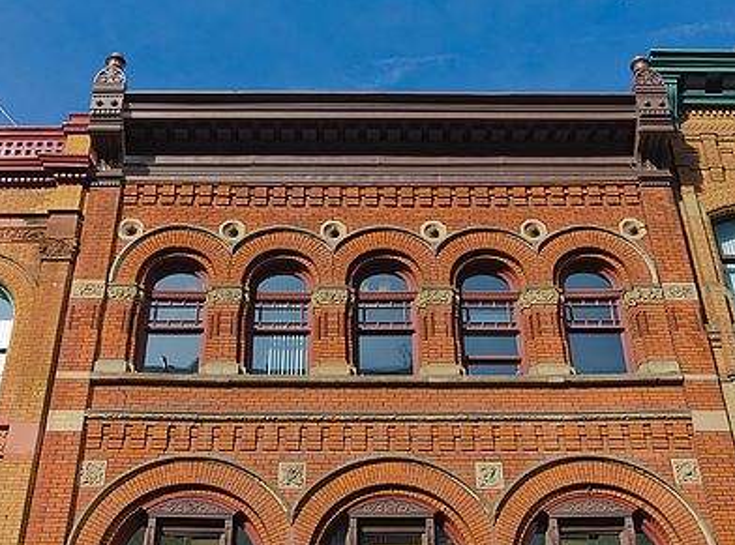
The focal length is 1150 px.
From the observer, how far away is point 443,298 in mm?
15663

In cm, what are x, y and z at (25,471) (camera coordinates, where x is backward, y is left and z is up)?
(-1362, 403, -233)

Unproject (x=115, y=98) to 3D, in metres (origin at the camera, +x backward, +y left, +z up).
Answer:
(-16.87, 3.74, 2.59)

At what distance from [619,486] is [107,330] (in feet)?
22.4

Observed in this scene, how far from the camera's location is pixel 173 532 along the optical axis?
13.6m

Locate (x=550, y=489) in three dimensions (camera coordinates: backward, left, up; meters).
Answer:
(-13.87, -2.19, -2.59)

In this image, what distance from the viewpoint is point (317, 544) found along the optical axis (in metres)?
13.4

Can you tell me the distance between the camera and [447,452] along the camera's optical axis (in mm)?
14114

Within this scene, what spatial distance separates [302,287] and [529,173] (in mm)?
3872

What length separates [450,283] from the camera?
52.3 ft

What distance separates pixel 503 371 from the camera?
1535 centimetres

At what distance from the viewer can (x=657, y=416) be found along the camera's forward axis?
568 inches

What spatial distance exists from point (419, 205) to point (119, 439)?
18.2ft

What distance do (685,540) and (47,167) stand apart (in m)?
10.0

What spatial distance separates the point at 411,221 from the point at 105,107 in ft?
15.8

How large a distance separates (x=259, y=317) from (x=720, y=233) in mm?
6862

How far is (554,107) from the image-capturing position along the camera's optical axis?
1726cm

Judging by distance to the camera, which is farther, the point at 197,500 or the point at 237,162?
the point at 237,162

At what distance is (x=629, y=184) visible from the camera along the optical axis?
55.9 ft

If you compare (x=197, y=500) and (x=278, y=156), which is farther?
(x=278, y=156)
